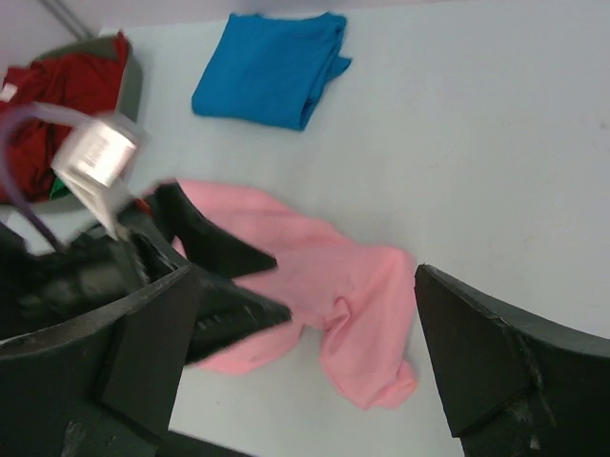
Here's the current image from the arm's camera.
Query: Depth comparison between the point at (295, 267) and the point at (176, 265): which is farther?
Result: It's the point at (295, 267).
Query: quick q: the point at (253, 131) farther from cam than the point at (483, 148)?
Result: Yes.
Query: What is the true 3D distance from the point at (379, 289) to the point at (308, 292) (mm)?
Result: Around 94 millimeters.
Query: I'm checking: the point at (595, 175) further than 300 millimeters from the camera?
Result: Yes.
